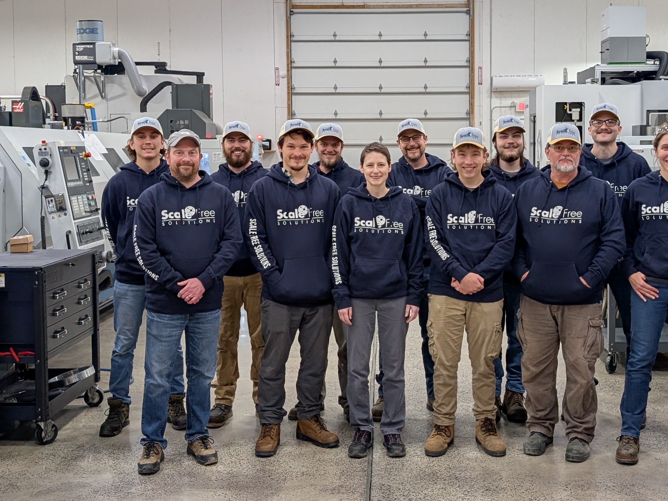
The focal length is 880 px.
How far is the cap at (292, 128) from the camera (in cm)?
473.0
